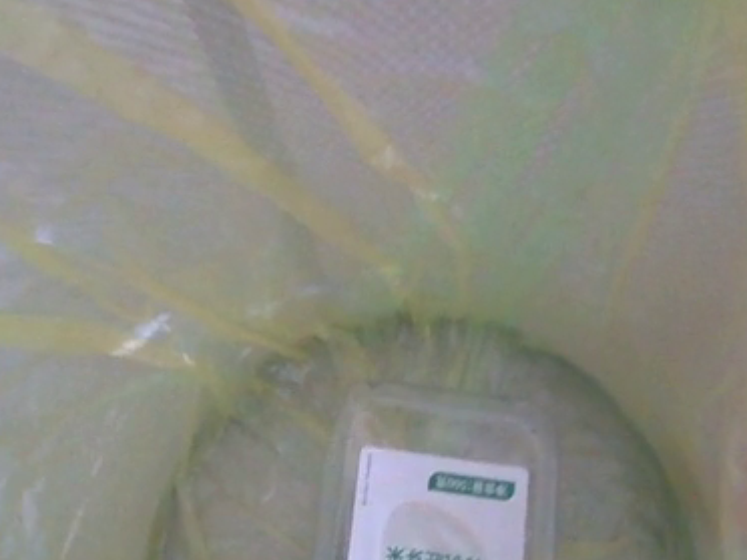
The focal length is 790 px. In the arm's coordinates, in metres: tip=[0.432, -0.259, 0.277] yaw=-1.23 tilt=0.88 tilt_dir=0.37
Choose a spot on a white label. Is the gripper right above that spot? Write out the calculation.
White label: at (440, 520)
Going straight down, the gripper lands at: (388, 516)
Error right in the picture ≈ 0.019 m
Error up in the picture ≈ -0.001 m
Picture right, in the arm's axes = (cos(yaw), sin(yaw)) = (cos(-1.23), sin(-1.23)) = (0.334, -0.942)
Picture up, in the arm's axes = (-sin(yaw), cos(yaw)) = (0.942, 0.334)
Move = error right × picture right + error up × picture up = 0.019 × (0.334, -0.942) + (-0.001) × (0.942, 0.334) = (0.005, -0.018) m
New position = tip + move = (0.432, -0.259) + (0.005, -0.018) = (0.437, -0.277) m
Distance to move = √(0.005² + (-0.018)²) = 0.019 m
Lined up (within 0.02 m)? 0.019 < 0.02, so yes
